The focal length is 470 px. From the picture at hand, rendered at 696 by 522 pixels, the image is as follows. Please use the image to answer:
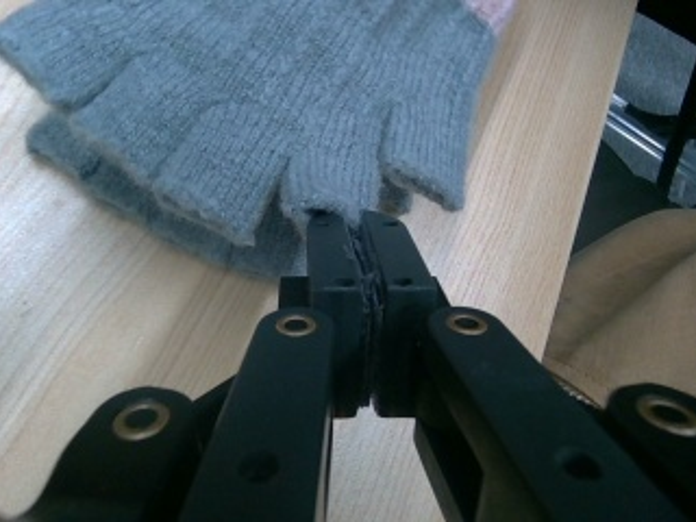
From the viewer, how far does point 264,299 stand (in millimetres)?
145

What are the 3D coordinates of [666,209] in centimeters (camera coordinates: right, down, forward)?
(19.5, -3.1, 30.1)

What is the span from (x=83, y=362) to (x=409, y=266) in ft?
0.315

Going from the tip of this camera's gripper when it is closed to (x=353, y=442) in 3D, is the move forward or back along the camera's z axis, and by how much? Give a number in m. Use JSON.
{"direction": "forward", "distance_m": 0.034}

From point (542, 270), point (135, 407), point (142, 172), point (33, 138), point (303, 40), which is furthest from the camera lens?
point (542, 270)

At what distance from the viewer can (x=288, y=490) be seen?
47mm

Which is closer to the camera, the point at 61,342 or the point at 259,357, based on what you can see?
the point at 259,357

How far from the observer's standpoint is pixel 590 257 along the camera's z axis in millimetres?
263

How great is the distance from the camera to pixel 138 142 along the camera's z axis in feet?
0.331

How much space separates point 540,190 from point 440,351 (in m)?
0.141

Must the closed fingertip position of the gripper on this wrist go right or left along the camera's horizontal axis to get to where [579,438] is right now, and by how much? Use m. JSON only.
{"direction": "right", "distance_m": 0.028}

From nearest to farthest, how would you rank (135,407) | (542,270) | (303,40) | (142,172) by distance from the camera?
(135,407)
(142,172)
(303,40)
(542,270)

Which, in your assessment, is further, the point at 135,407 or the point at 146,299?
the point at 146,299

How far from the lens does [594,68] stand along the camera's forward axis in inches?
8.71

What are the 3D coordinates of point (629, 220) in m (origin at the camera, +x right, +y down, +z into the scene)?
(0.168, -0.024, 0.292)

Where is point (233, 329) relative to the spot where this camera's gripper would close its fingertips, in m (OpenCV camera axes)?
(-0.033, 0.025, 0.033)

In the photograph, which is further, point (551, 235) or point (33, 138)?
point (551, 235)

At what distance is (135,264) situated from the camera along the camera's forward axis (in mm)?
137

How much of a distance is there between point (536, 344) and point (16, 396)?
0.163 meters

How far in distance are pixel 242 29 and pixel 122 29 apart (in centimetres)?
3.6

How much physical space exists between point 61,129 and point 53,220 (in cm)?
2.7

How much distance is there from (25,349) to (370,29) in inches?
5.80

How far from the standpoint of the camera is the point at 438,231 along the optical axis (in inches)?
6.77

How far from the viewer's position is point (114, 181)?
0.446ft

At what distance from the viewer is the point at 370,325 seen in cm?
8.7

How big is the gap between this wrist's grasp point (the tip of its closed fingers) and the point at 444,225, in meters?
0.076

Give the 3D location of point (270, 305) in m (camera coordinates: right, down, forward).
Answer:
(-0.024, 0.014, 0.144)
